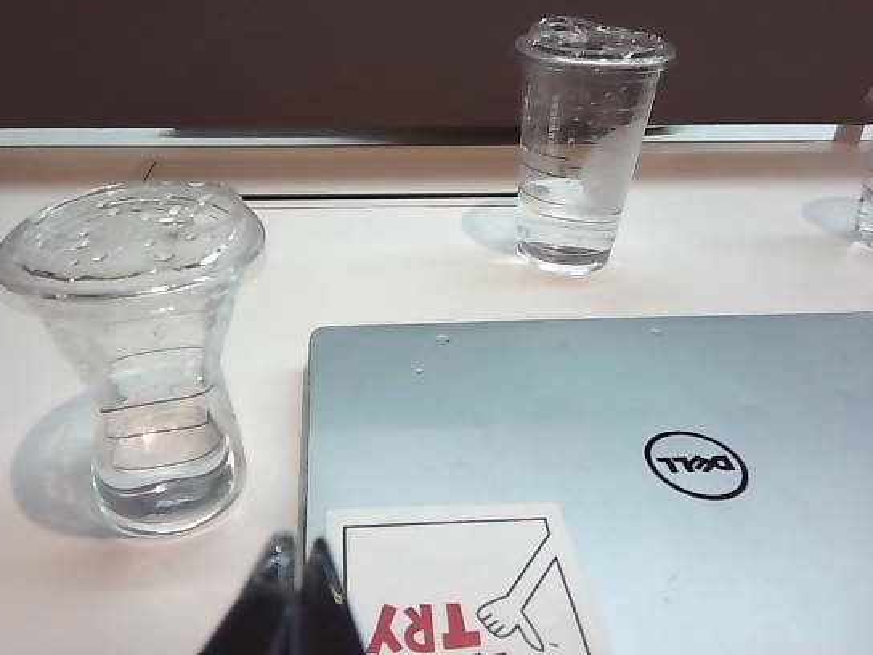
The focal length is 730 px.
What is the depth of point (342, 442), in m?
0.32
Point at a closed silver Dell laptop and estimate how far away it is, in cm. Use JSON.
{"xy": [600, 447], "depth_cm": 31.5}
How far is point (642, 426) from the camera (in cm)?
32.7
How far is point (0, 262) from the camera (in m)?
0.24
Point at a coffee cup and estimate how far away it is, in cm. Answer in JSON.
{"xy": [142, 365], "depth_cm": 25.0}
